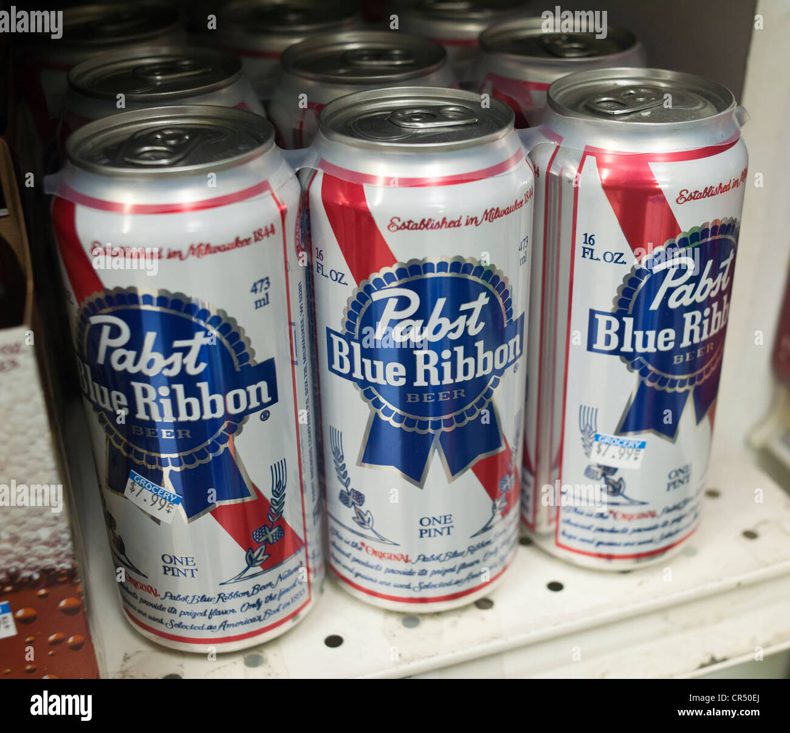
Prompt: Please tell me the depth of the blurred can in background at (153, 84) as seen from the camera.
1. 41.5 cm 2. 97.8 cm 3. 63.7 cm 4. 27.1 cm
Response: 1

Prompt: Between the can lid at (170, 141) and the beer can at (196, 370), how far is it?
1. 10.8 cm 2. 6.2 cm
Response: 2

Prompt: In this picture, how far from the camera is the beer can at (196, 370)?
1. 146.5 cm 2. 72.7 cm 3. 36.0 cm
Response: 3

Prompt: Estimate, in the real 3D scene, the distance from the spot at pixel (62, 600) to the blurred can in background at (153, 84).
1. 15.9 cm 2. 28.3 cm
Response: 1

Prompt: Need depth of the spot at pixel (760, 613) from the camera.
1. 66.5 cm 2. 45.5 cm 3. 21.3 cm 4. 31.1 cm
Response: 2

